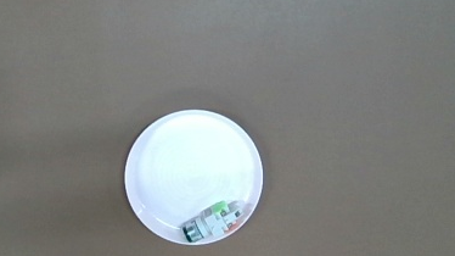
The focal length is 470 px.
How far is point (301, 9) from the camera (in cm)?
62.0
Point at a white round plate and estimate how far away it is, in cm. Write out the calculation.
Position in the image: (184, 156)
Edge pixels: (124, 177), (263, 177)
Size in the image = 263 - 124 = 139 px
True size: about 18.8 cm
Depth = focal length * true size / size in the image = 470 * 18.8 / 139 = 63.6 cm
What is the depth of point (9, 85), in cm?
63.4
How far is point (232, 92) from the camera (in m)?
0.634
